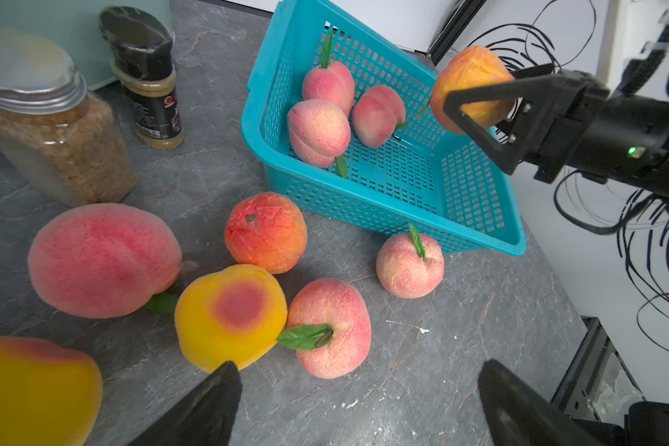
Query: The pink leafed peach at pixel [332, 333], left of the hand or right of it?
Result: Left for the pink leafed peach at pixel [332, 333].
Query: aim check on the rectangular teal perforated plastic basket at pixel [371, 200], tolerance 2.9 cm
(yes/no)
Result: Yes.
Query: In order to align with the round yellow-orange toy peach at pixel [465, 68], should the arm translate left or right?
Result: I'm going with right.
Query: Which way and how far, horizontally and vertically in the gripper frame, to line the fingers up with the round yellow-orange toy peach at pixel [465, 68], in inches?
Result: It's 3.5 in right and 4.1 in up in the gripper's frame.
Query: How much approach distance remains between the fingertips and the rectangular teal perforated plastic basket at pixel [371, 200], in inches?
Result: It's 5.9 in.
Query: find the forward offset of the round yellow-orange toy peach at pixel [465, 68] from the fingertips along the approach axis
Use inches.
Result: Still 7.1 in.
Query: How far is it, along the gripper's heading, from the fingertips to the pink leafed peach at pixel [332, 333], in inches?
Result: Still 3.4 in.
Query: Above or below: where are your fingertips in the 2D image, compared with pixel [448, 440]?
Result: In the 2D image, the fingertips are above pixel [448, 440].
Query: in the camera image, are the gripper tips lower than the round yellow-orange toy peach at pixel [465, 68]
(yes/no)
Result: Yes.
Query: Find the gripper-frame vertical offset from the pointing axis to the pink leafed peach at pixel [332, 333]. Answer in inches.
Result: The gripper's vertical error to the pink leafed peach at pixel [332, 333], expressed in its own frame, is 3.1 in down.
